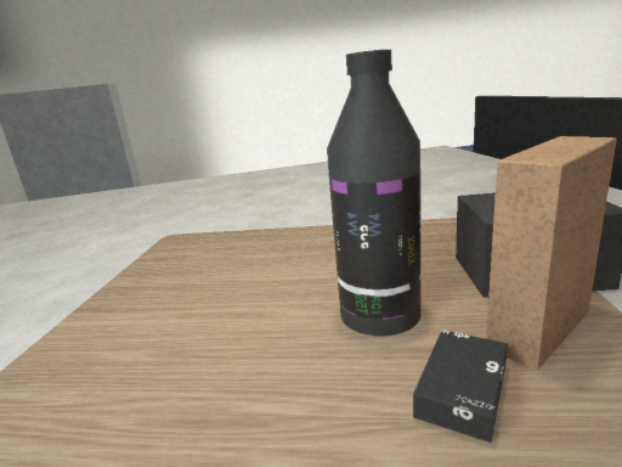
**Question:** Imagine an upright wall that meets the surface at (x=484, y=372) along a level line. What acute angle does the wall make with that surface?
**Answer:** 90°

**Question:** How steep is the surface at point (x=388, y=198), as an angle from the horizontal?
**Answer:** 90°

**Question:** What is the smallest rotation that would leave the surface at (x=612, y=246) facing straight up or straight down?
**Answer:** 90°

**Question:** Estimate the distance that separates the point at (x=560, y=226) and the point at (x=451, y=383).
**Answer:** 11 cm

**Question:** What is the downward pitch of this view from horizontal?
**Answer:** 20°

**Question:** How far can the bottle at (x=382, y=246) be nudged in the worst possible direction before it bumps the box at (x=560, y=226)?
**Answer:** 5 cm

